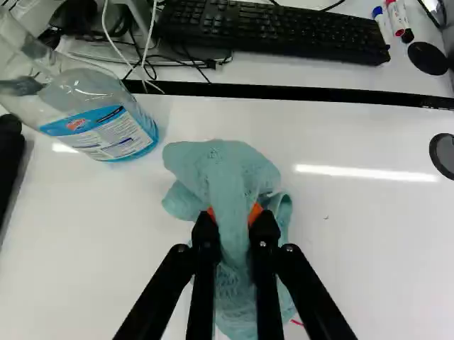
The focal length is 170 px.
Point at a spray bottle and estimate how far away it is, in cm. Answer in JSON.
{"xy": [117, 134], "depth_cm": 22.3}
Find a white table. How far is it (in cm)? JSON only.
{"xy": [384, 248], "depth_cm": 25.3}
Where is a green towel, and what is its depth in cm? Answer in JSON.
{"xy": [225, 166], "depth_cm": 12.7}
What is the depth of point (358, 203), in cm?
26.9
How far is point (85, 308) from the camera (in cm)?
23.4
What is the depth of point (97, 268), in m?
0.248
